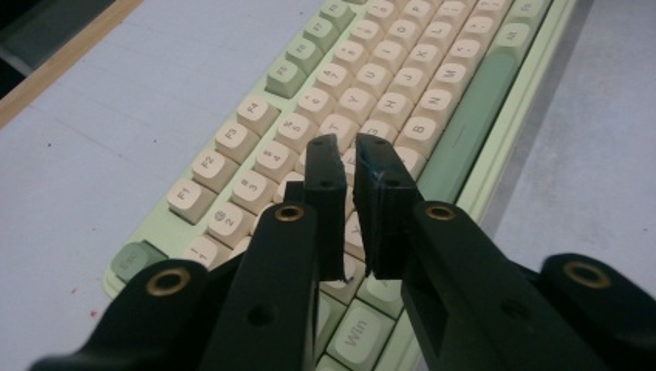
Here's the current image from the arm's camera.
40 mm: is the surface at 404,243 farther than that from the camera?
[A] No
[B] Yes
B
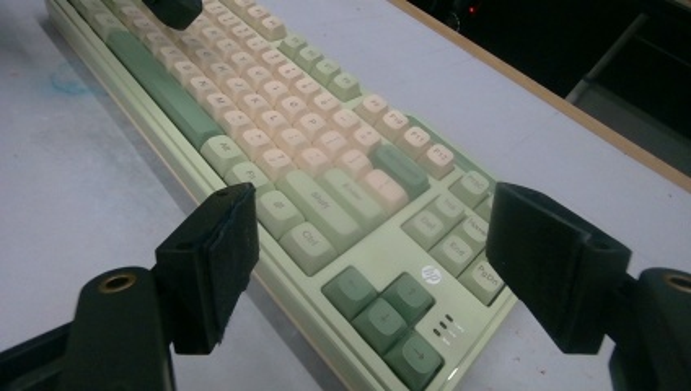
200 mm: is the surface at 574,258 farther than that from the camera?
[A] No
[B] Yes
A
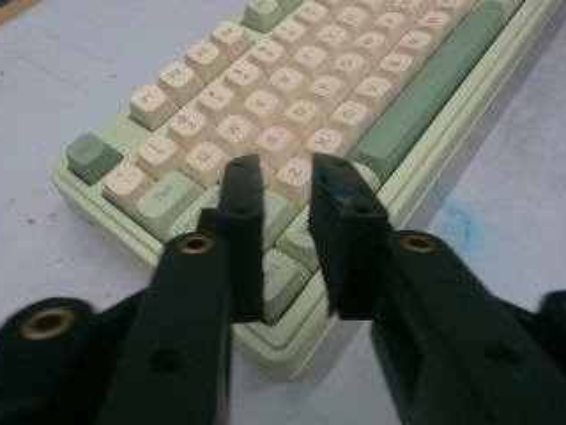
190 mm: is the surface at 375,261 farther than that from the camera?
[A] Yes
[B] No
B
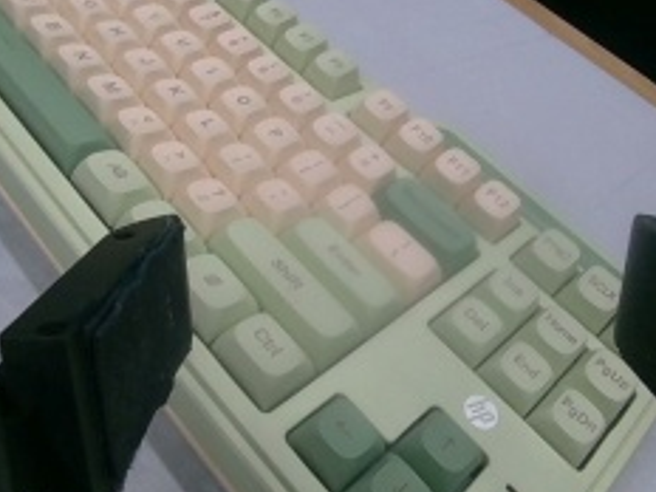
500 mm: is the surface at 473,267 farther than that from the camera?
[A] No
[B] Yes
A
